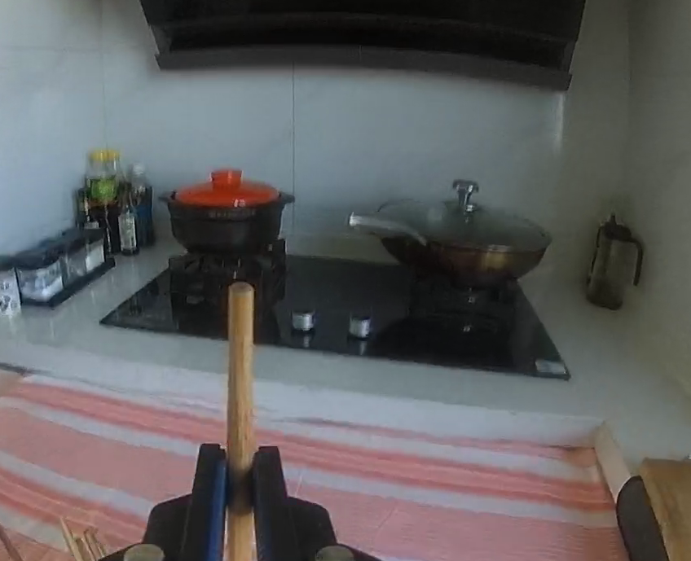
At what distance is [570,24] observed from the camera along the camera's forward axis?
0.818 metres

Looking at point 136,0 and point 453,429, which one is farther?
point 136,0

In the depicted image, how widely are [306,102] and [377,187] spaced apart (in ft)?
0.812

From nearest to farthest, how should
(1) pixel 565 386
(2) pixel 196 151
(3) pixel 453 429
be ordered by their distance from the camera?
(3) pixel 453 429 → (1) pixel 565 386 → (2) pixel 196 151

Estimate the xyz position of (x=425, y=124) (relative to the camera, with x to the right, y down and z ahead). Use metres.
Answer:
(0.187, -0.342, 1.067)

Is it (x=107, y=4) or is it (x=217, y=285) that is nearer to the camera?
(x=217, y=285)

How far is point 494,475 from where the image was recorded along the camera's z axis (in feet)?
1.863

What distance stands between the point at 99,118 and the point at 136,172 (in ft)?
0.600

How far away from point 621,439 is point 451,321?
361 millimetres

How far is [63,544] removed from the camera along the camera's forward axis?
1.278 ft

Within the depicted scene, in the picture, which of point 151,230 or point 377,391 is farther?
point 151,230

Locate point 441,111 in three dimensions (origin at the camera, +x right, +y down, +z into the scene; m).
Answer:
(0.223, -0.370, 1.054)

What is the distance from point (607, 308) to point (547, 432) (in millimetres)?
499

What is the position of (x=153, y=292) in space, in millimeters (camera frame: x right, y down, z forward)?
(-350, 20, 870)

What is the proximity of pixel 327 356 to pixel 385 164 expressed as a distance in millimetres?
550

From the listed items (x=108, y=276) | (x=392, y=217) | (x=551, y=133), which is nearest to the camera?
(x=392, y=217)

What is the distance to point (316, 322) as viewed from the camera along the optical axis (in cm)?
81.0

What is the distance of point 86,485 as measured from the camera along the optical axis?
0.476 metres

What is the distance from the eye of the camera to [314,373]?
0.666 meters

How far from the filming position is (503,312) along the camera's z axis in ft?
2.686

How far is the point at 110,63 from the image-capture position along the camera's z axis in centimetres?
106.1

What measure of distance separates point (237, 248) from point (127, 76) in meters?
0.596

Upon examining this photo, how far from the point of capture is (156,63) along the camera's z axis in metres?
1.062
